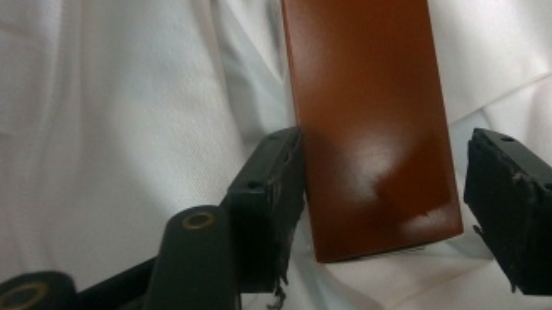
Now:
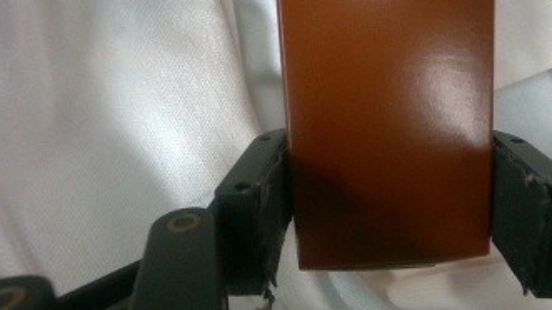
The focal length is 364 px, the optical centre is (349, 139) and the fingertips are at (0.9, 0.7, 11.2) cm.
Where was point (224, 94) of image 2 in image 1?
[225, 143]
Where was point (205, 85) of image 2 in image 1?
[210, 137]
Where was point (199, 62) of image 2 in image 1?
[204, 118]
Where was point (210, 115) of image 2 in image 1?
[214, 161]
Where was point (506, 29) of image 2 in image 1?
[442, 81]
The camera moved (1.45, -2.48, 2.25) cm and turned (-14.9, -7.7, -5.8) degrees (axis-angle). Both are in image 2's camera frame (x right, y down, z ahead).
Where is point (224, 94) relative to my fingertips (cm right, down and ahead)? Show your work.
Match in image 1: (225, 143)
Lens distortion: small
Corrected for the turn = (225, 143) rotated by (14.9, 7.7, 5.8) degrees = (279, 38)
Shift in y = 38 - 94 = -56 px
Pixels from centre = 38 - 139 = -101 px
Depth = (focal length * move down - pixels from centre * move ahead) / shift = (364 * (-2.48) - (-101) * 2.25) / (-56) = (-902.72 - (-227.25)) / (-56) = -675.47 / (-56) = 12.1 cm
Right of the camera = (x - centre x) * depth / focal length = (224 - 349) * 12.1 / 364 = -4.2 cm
Down from the camera = (y - centre y) * depth / focal length = (94 - 139) * 12.1 / 364 = -1.5 cm
Offset = (right, down, depth) - fingertips = (-4.2, -1.5, 12.1) - (0.9, 0.7, 11.2) = (-5.1, -2.2, 0.9) cm
If I closed now, would that point be between the fingertips? no
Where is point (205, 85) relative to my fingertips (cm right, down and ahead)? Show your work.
Match in image 1: (210, 137)
Lens distortion: small
Corrected for the turn = (210, 137) rotated by (14.9, 7.7, 5.8) degrees = (265, 30)
Shift in x = 265 - 205 = 60 px
Pixels from centre = 265 - 349 = -84 px
Depth = (focal length * move right - pixels from centre * move ahead) / shift = (364 * 1.45 - (-84) * 2.25) / 60 = (527.8 - (-189)) / 60 = 716.8 / 60 = 11.9 cm
Right of the camera = (x - centre x) * depth / focal length = (205 - 349) * 11.9 / 364 = -4.7 cm
Down from the camera = (y - centre y) * depth / focal length = (85 - 139) * 11.9 / 364 = -1.8 cm
Offset = (right, down, depth) - fingertips = (-4.7, -1.8, 11.9) - (0.9, 0.7, 11.2) = (-5.6, -2.5, 0.7) cm
If I closed now, would that point be between the fingertips? no
